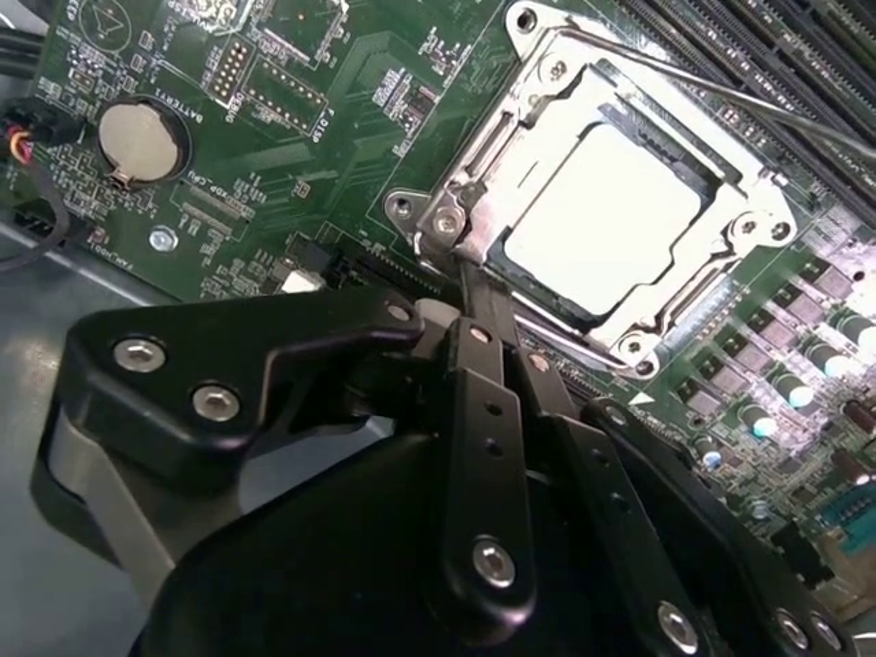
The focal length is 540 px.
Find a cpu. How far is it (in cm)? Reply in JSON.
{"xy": [615, 221], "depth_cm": 14.9}
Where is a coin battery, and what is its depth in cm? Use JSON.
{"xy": [137, 140], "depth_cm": 14.1}
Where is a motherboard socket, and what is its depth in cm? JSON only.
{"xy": [741, 171], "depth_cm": 14.9}
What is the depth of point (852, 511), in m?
0.204
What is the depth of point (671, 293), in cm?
16.2
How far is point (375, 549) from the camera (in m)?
0.066
